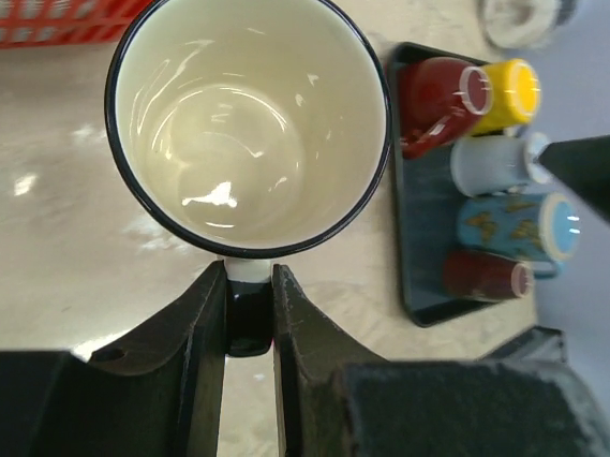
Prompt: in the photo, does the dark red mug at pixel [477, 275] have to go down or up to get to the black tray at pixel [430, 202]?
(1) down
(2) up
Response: 2

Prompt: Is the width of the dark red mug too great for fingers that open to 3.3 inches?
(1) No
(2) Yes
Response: 1

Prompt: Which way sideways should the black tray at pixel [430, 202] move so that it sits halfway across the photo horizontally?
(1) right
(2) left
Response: 2

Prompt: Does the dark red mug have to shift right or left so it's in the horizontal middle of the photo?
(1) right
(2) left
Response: 2

